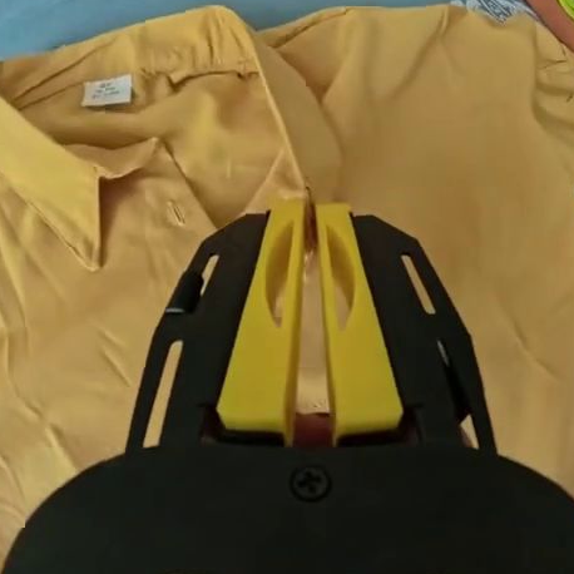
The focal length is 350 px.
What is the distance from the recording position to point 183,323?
83 mm

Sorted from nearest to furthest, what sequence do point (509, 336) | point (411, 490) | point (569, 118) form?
point (411, 490) → point (509, 336) → point (569, 118)

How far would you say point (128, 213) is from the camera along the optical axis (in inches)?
10.42

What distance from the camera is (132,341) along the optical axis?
25.4cm

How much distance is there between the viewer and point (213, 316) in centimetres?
8.5

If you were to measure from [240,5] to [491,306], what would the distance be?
43.1 centimetres

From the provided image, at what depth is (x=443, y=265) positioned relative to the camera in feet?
0.96

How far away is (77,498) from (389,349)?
69 mm

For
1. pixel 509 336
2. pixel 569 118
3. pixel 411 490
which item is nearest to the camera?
pixel 411 490

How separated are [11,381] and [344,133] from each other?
35.4 cm

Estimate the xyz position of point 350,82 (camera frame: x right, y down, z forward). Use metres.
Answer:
(0.060, -0.194, 0.295)

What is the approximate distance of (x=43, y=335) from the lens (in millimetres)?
244

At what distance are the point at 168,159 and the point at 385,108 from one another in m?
0.21

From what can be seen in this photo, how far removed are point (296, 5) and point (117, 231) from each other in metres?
0.34

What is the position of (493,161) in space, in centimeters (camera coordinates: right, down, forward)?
(21.9, -12.6, 31.6)

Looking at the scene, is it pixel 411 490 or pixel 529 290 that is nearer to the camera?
pixel 411 490

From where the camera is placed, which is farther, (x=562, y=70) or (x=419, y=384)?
(x=562, y=70)

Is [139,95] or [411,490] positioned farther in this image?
[139,95]

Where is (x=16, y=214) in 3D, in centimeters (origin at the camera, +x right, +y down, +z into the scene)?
(-23.3, -5.0, 24.8)

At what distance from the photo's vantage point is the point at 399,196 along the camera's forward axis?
0.30m

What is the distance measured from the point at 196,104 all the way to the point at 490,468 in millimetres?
316

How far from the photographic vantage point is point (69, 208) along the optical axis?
0.822 feet

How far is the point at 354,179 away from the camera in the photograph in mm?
291
